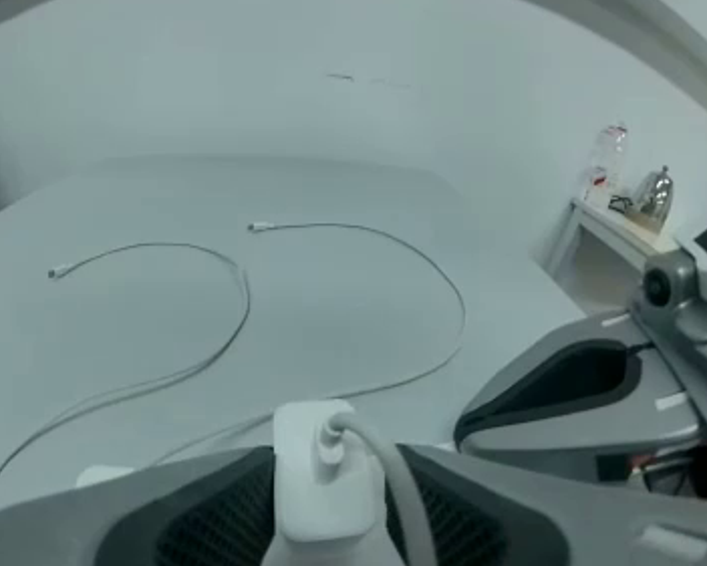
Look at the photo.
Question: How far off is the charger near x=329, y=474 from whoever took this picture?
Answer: Roughly 9.4 centimeters from the viewpoint.

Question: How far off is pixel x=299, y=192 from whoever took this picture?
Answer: Roughly 57.1 centimeters from the viewpoint.

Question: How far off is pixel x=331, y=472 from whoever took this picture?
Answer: Roughly 9.4 centimeters from the viewpoint.

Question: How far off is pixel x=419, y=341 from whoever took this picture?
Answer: Roughly 26.5 centimeters from the viewpoint.

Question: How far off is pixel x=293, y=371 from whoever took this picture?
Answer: Roughly 21.7 centimeters from the viewpoint.

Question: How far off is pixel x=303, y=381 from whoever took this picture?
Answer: Roughly 21.0 centimeters from the viewpoint.

